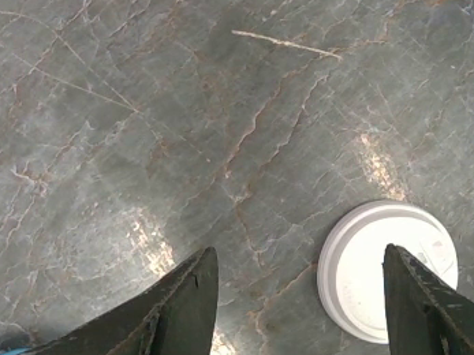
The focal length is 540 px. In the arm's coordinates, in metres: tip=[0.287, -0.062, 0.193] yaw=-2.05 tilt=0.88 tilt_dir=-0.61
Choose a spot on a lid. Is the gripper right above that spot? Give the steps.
Lid: at (350, 258)
Where the gripper would land: (256, 218)
Offset right in the image ≈ 0.055 m
Offset up in the image ≈ -0.025 m
Image right, in the arm's axes = (cos(yaw), sin(yaw)) = (cos(-2.05), sin(-2.05)) = (-0.461, -0.887)
Image up, in the arm's axes = (-sin(yaw), cos(yaw)) = (0.887, -0.461)
Move = offset right * image right + offset up * image up = 0.055 * (-0.461, -0.887) + (-0.025) * (0.887, -0.461) = (-0.048, -0.037) m
Target = tip + move = (0.287, -0.062) + (-0.048, -0.037) = (0.239, -0.099) m
Distance to move = sqrt((-0.048)^2 + (-0.037)^2) = 0.061 m
Lined up (within 0.02 m)? 0.061 >= 0.02, so no
